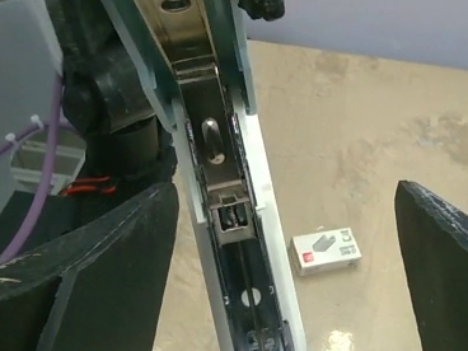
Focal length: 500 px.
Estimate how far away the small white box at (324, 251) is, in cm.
42.1
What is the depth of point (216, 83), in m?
0.123
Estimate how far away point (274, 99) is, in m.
0.575
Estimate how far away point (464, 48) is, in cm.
67.9
